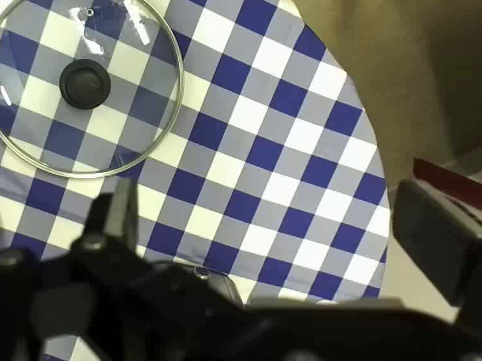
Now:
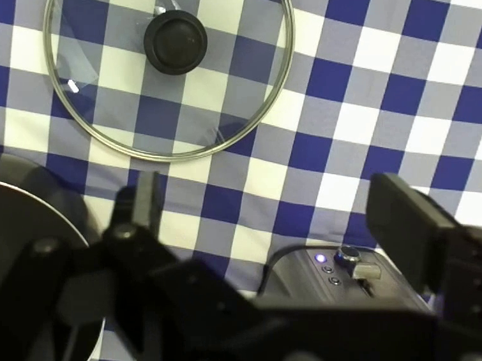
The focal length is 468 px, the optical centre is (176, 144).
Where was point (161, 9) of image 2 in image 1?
[80, 56]
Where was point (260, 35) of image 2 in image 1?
[157, 88]
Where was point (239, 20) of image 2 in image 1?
[142, 74]
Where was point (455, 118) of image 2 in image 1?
[303, 179]
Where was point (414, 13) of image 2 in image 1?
[280, 92]
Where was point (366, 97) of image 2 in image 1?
[236, 150]
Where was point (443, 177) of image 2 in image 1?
[288, 225]
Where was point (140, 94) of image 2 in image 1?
[52, 118]
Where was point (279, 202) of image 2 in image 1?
[155, 223]
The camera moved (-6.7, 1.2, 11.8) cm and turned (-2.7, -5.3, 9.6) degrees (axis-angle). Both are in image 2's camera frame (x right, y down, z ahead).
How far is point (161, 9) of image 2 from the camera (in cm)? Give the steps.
Same point in image 1: (80, 56)
Lens distortion: small
With the camera's turn undone = (80, 56) rotated by (2.7, 5.3, -9.6) degrees = (109, 48)
Shift in x = 109 - 161 = -52 px
Pixels from centre = 109 - 176 = -67 px
Depth = (focal length × move right - pixels from centre × move ahead) / shift = (468 × (-6.7) - (-67) × 11.8) / (-52) = (-3135.6 - (-790.6)) / (-52) = -2345 / (-52) = 45.1 cm
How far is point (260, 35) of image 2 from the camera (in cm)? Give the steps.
Same point in image 1: (157, 88)
Lens distortion: small
With the camera's turn undone = (157, 88) rotated by (2.7, 5.3, -9.6) degrees = (189, 66)
Shift in x = 189 - 260 = -71 px
Pixels from centre = 189 - 176 = 13 px
Depth = (focal length × move right - pixels from centre × move ahead) / shift = (468 × (-6.7) - 13 × 11.8) / (-71) = (-3135.6 - 153.4) / (-71) = -3289 / (-71) = 46.3 cm
